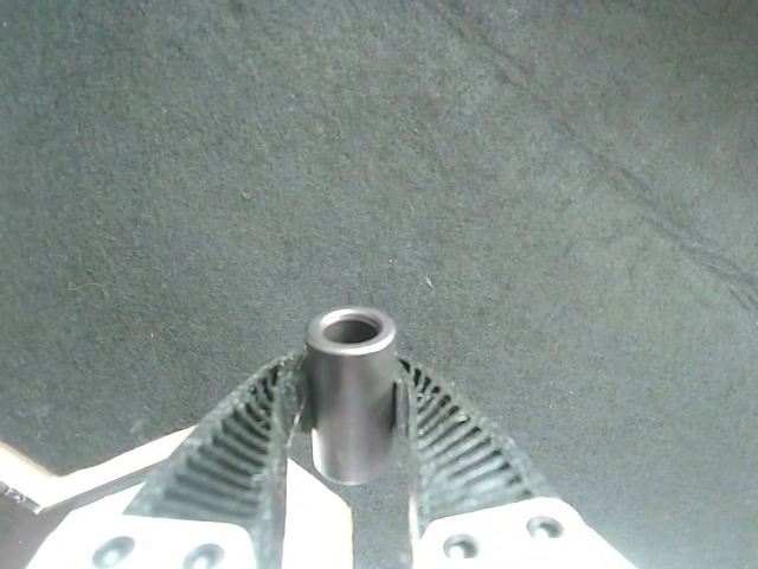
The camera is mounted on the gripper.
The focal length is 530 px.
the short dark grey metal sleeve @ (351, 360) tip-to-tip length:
4.2 centimetres
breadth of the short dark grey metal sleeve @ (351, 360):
1.9 centimetres
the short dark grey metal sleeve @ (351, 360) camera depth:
11.2 centimetres
